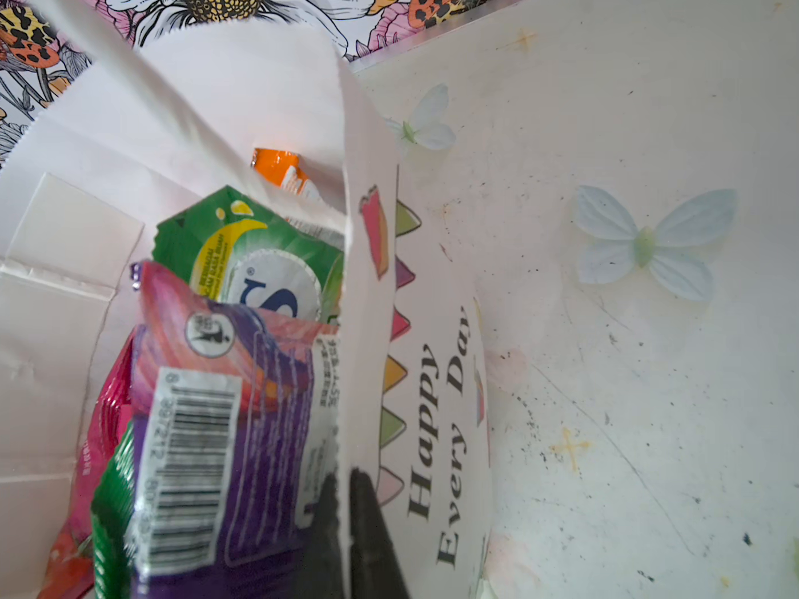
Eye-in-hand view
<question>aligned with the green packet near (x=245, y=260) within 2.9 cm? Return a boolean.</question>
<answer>False</answer>
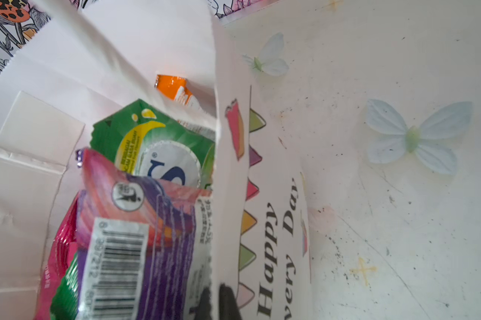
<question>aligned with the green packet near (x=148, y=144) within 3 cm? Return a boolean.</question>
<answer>False</answer>
